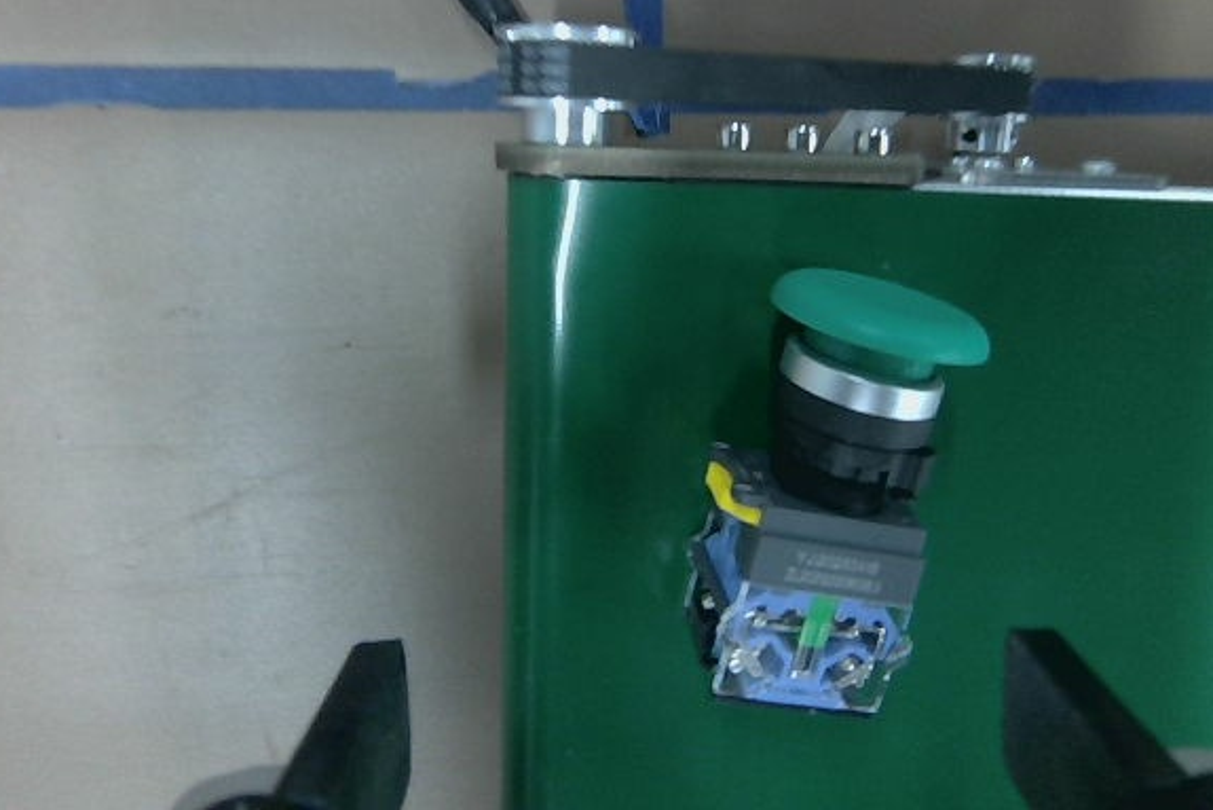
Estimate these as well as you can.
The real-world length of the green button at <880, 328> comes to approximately 0.044 m.
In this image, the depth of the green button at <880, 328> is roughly 0.180 m.
